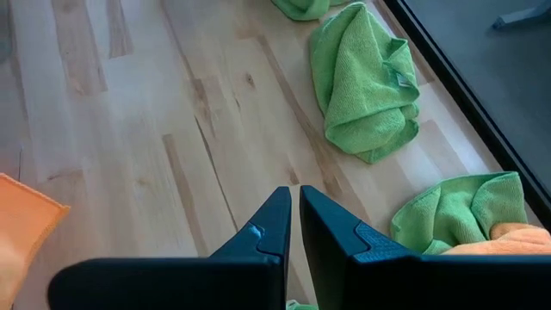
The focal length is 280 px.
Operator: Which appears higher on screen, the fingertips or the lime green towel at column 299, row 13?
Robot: The lime green towel at column 299, row 13
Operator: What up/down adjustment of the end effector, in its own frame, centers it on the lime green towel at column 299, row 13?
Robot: 0.11 metres up
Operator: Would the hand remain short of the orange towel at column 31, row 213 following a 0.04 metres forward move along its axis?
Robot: Yes
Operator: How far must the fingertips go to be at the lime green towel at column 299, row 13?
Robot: Approx. 0.39 metres
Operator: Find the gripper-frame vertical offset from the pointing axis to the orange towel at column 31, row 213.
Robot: 0.08 metres down
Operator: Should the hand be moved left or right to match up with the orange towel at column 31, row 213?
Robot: Left
